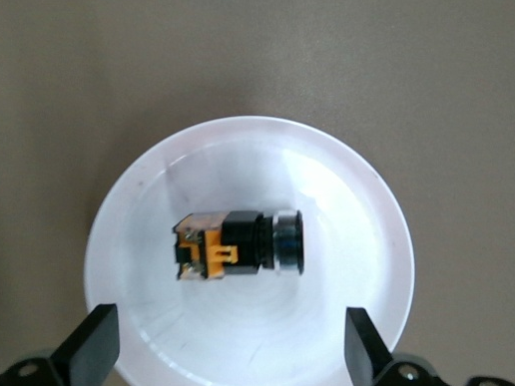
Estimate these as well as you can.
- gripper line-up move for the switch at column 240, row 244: right 1mm, then up 21mm
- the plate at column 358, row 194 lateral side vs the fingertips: right
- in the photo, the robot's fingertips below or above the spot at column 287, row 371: above
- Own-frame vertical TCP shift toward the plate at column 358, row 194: up
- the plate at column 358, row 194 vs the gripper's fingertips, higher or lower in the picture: higher
